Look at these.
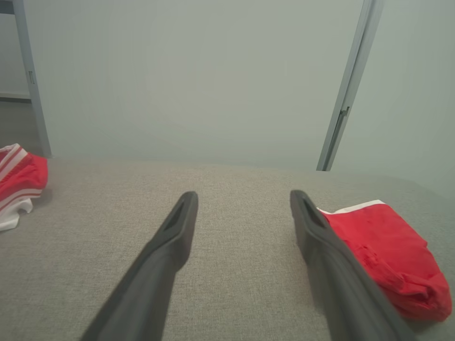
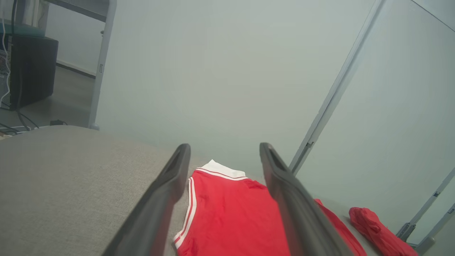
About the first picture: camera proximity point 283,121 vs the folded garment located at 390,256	the folded garment located at 390,256
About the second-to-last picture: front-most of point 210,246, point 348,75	point 210,246
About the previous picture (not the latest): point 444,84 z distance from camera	31.6 inches
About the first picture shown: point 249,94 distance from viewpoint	30.5 inches
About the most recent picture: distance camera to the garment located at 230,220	12.9 inches
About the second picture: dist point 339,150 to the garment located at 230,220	32.6 inches
